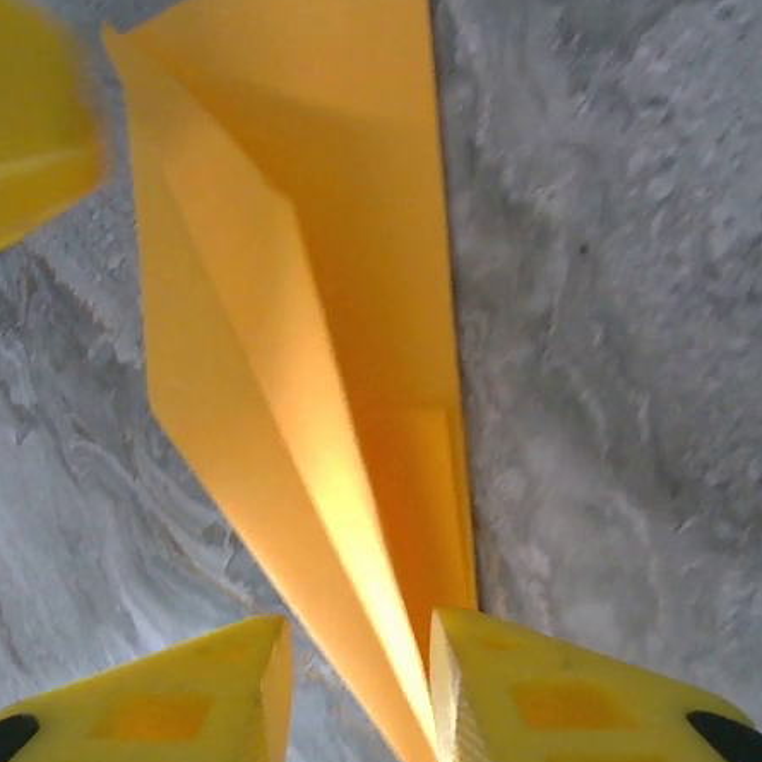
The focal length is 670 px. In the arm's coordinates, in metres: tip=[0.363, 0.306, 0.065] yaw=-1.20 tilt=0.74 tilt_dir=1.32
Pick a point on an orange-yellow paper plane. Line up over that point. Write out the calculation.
Orange-yellow paper plane: pixel (281, 95)
Going straight down, the gripper lands at: (503, 563)
Error right in the image ≈ -0.048 m
Error up in the image ≈ 0.100 m
Image right, in the arm's axes = (cos(yaw), sin(yaw)) = (cos(-1.20), sin(-1.20)) = (0.362, -0.932)
Image up, in the arm's axes = (-sin(yaw), cos(yaw)) = (0.932, 0.362)
Move = error right × image right + error up × image up = -0.048 × (0.362, -0.932) + 0.100 × (0.932, 0.362) = (0.076, 0.081) m
Target = tip + move = (0.363, 0.306) + (0.076, 0.081) = (0.439, 0.387) m
Length of the move = √(0.076² + 0.081²) = 0.111 m
Lined up to begin with (within 0.02 m)? 0.111 ≥ 0.02, so no
